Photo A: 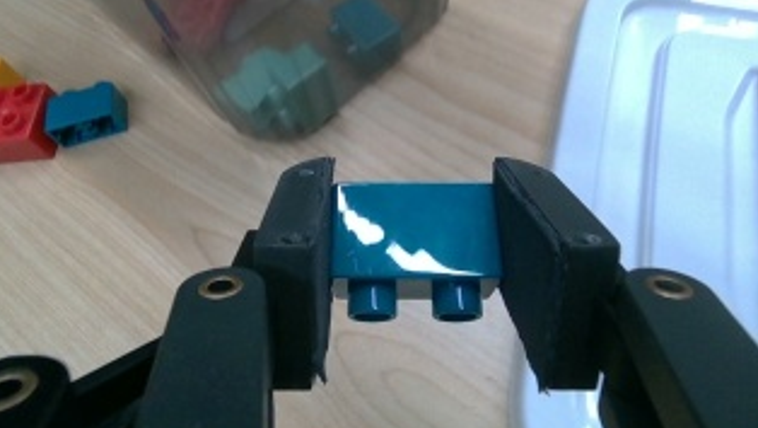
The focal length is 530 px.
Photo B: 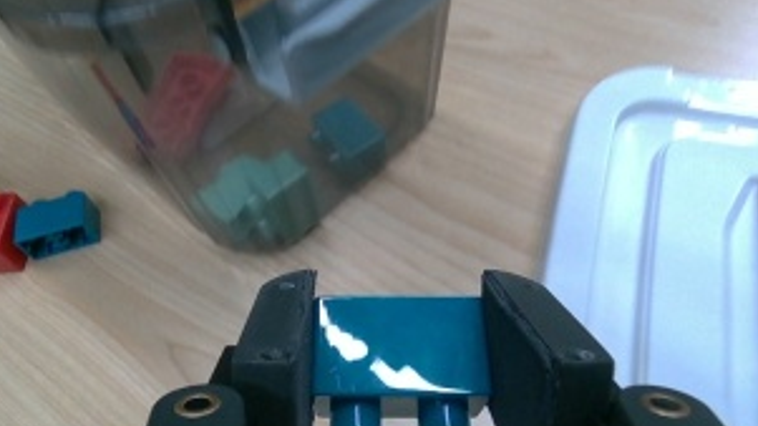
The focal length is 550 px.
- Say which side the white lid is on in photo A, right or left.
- right
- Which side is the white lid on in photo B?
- right
